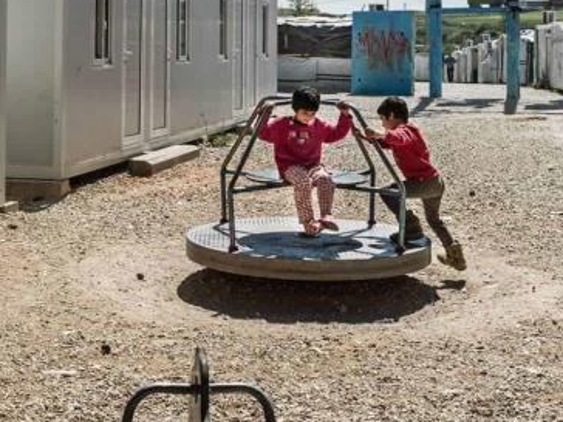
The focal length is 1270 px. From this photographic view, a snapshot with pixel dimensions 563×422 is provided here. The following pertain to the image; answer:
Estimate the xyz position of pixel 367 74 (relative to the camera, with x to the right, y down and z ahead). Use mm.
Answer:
(2304, -3651, 34140)

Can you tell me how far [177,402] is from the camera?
5582 mm

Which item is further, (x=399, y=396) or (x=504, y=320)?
(x=504, y=320)

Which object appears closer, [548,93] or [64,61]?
[64,61]

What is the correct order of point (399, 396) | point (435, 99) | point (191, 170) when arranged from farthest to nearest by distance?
point (435, 99) → point (191, 170) → point (399, 396)

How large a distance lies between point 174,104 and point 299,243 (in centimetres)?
755

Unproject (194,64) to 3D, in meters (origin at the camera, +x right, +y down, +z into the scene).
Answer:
(-1.12, -1.89, 16.35)

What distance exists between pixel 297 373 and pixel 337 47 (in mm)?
33758

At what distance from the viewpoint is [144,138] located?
1446 cm

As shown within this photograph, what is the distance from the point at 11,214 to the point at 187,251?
333 cm

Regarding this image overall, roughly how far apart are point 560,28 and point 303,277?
96.5ft

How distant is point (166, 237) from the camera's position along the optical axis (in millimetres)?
10023

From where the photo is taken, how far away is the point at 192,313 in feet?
24.3

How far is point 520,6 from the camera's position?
97.4 ft

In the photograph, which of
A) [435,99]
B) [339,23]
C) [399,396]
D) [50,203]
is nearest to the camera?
[399,396]

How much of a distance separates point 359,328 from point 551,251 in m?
2.94

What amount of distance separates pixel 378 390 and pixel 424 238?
2840 mm

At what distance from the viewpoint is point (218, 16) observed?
1751 cm

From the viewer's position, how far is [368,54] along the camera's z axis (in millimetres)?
34109

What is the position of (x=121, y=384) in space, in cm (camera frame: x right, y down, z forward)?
(-73, 79, 582)

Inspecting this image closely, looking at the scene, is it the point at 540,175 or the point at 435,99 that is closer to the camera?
the point at 540,175

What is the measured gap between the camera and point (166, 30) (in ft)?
49.0

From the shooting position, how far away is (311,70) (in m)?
38.5
